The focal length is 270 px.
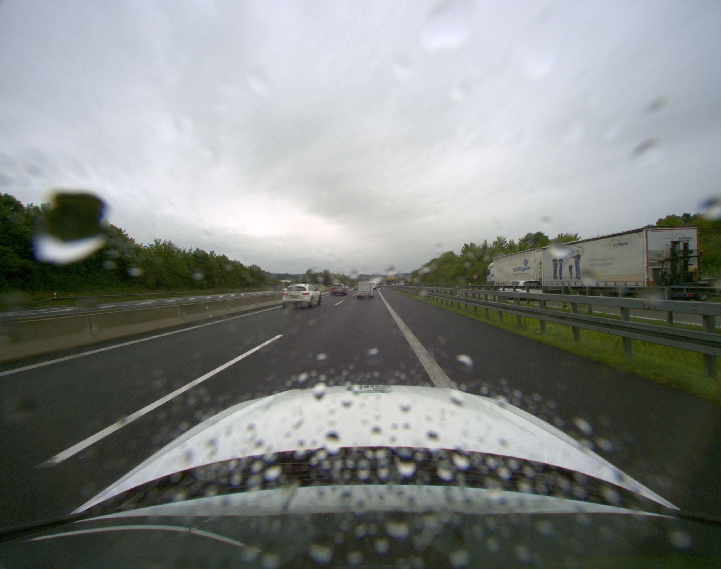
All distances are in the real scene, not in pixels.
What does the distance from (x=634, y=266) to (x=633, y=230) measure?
74.8 inches

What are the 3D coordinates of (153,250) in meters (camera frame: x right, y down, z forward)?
(-44.43, -6.76, 56.48)

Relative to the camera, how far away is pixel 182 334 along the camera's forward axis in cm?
892

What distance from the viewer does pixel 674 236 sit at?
12957 millimetres

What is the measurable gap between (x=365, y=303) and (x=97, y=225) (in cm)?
4395

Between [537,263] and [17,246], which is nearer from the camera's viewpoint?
[537,263]

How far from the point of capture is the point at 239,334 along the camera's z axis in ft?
28.6

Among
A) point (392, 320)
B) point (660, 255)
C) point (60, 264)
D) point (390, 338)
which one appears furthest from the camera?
point (60, 264)

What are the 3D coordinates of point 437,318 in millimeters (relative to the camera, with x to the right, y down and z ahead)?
(3019, 1496, 11347)

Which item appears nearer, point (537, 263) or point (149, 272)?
point (537, 263)

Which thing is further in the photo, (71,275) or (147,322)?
(71,275)

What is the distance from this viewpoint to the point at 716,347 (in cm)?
372

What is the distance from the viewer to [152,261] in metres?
51.8

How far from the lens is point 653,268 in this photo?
1336cm

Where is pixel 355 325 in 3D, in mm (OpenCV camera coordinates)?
(-377, 1546, 9872)

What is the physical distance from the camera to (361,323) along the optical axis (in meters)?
10.4

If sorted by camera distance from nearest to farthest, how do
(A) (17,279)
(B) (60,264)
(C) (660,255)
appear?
(C) (660,255) < (A) (17,279) < (B) (60,264)

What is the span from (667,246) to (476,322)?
1123 centimetres

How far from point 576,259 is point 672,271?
219 inches

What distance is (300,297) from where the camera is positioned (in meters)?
17.1

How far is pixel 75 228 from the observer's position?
119 ft

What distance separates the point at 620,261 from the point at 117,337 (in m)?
22.9

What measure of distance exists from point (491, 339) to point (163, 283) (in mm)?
60818
